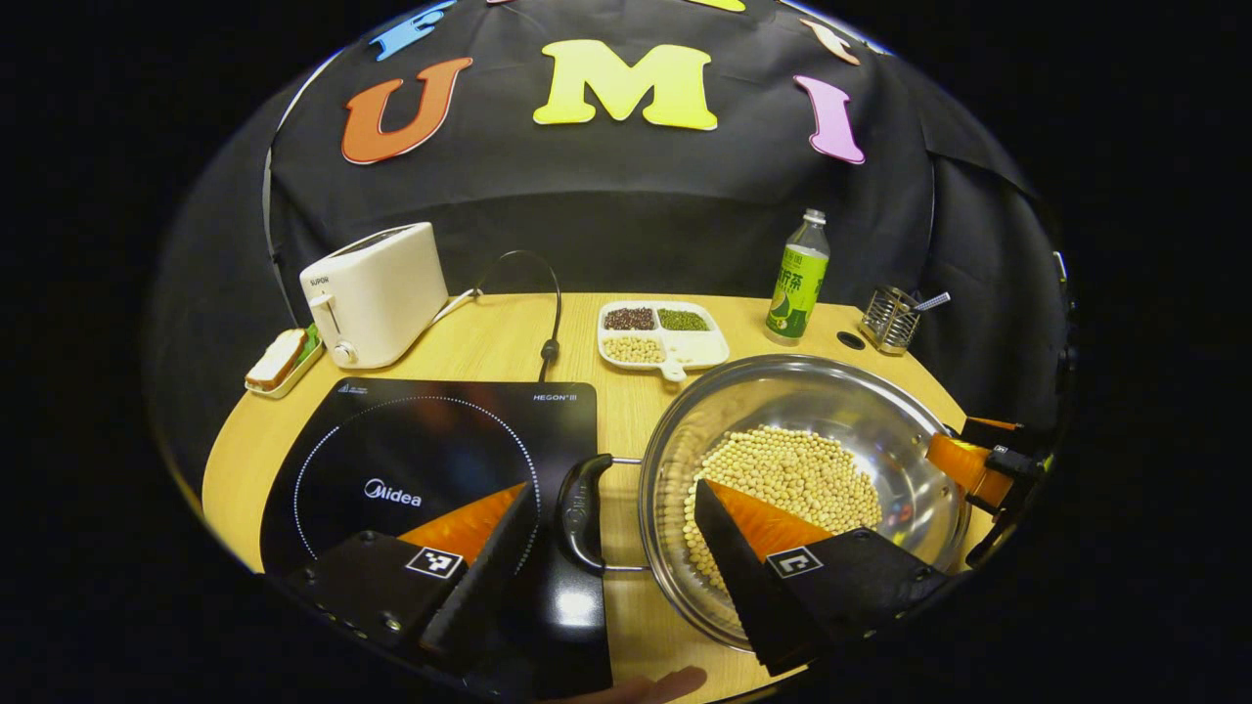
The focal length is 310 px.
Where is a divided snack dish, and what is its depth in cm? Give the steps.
Location: (693, 348)
Edges: (598, 341), (725, 341)
Apparent size = 725 - 598 = 127 px
True size ≈ 14.2 cm
Distance = focal length * true size / apparent size = 310 * 14.2 / 127 = 34.7 cm
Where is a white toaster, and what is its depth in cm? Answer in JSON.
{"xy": [376, 289], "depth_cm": 25.3}
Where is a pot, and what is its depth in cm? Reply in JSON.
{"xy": [797, 392], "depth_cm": 23.0}
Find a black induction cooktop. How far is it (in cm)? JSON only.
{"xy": [411, 446], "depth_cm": 16.9}
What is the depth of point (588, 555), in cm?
11.5
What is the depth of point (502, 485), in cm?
15.6
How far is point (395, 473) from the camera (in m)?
0.15
